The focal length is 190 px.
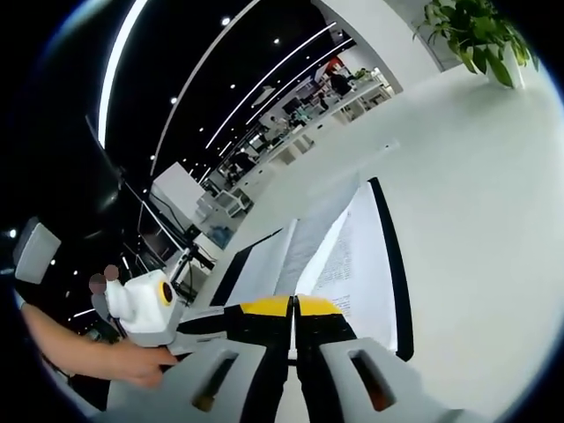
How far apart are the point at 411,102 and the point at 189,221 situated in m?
4.59

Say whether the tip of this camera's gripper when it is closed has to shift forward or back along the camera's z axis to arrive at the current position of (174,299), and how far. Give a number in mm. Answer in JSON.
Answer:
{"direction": "forward", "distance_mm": 40}

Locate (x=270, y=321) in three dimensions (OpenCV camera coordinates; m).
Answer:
(-0.009, 0.048, 0.075)

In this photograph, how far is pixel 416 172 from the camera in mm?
255

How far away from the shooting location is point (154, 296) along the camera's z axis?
131 mm

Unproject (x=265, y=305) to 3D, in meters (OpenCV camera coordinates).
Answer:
(-0.013, 0.048, 0.091)

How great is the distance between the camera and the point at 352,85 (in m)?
3.78

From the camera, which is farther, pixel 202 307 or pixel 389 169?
pixel 202 307

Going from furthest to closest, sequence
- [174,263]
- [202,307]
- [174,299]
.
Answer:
[174,263]
[202,307]
[174,299]

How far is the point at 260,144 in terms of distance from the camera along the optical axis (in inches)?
205.20

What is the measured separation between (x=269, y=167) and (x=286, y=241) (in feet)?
8.05

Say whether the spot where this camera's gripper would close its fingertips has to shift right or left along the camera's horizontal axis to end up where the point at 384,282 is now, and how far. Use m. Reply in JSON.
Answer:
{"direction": "right", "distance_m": 0.094}

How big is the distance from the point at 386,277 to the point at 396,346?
7.7cm

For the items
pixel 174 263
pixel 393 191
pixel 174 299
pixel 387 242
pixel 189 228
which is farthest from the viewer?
pixel 189 228

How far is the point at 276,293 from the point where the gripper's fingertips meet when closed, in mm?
168

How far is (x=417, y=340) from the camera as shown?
103mm

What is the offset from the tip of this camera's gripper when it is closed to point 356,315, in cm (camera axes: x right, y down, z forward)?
(6.3, 3.9, 3.3)

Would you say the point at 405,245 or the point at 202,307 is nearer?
the point at 405,245

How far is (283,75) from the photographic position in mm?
5019

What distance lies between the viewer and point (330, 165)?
58.5 centimetres

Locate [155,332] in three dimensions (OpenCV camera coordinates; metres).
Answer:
(-0.128, 0.111, 0.115)

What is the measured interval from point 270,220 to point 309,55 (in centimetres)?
670.2

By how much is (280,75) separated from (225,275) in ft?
21.99

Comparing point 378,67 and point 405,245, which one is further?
point 378,67

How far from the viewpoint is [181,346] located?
5.24 inches

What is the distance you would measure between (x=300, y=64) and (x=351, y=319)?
6876 mm

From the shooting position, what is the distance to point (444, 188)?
7.39 inches
